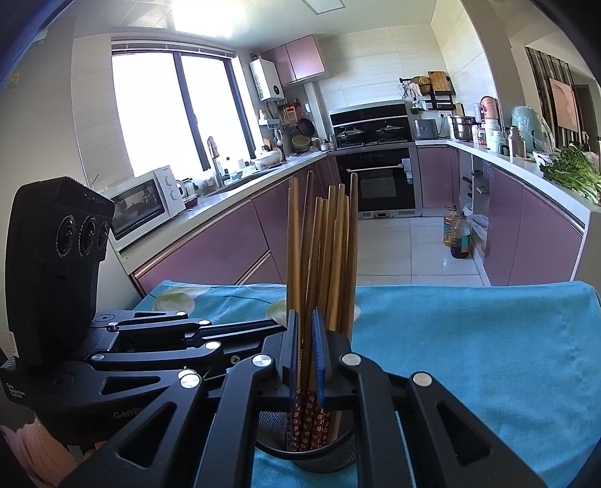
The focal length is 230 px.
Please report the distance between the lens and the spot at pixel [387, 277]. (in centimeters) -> Depth: 152.5 cm.
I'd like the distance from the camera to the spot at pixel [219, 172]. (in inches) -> I'd estimate 60.8 in.
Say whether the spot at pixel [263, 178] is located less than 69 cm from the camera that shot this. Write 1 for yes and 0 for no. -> 0
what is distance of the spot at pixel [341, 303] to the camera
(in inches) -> Roughly 5.6 in from the viewpoint.
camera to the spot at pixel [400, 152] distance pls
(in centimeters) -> 189.6 cm or so.
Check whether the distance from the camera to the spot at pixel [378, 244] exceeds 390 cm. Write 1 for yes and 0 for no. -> 0
